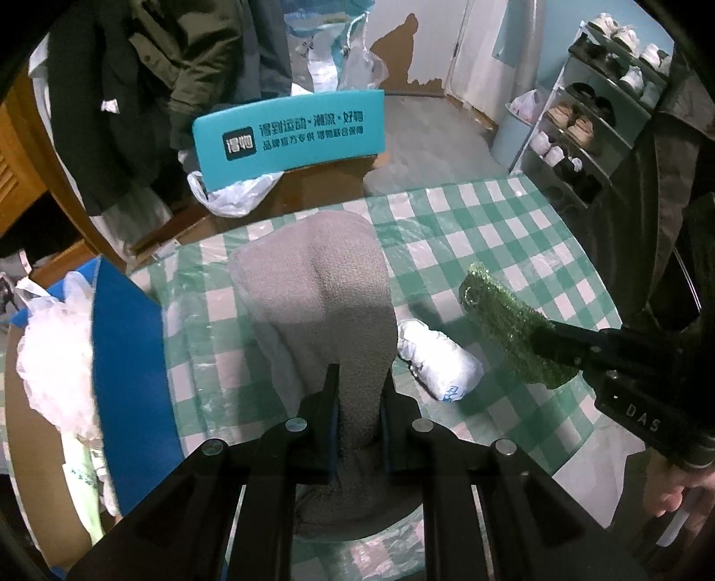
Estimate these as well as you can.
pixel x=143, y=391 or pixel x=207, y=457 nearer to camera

pixel x=207, y=457

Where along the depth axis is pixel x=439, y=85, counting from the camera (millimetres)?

1315 mm

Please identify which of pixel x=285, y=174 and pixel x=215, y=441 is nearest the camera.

pixel x=215, y=441

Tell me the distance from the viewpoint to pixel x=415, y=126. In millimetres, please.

1149 mm

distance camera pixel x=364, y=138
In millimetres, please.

453 mm

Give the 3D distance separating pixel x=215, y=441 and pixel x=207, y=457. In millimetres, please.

7 mm

